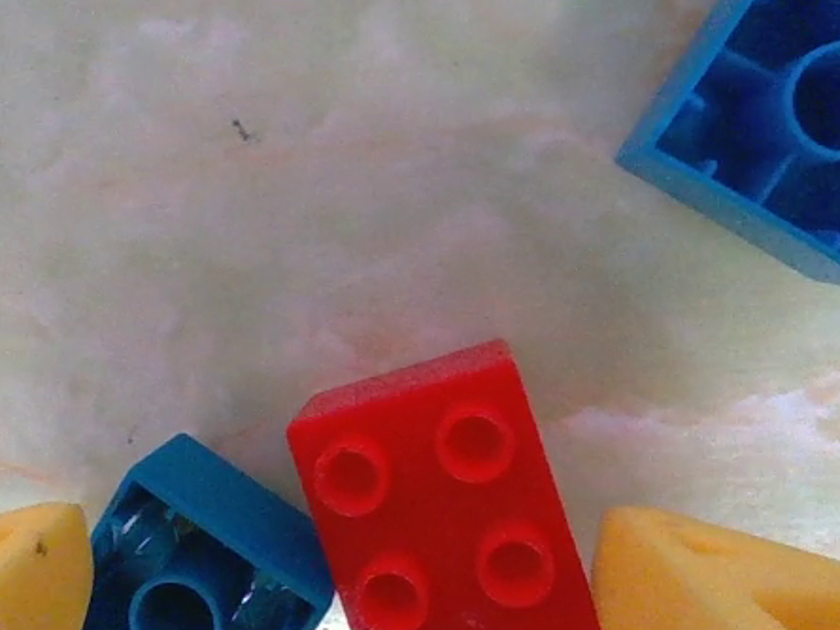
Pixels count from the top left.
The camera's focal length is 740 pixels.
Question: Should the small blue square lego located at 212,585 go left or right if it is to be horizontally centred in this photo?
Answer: right

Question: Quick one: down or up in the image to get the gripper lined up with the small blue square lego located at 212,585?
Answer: down

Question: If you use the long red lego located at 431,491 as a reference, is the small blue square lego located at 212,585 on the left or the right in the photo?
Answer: left

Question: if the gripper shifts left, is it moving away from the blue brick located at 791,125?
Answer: yes

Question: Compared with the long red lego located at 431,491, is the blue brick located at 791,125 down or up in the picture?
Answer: up

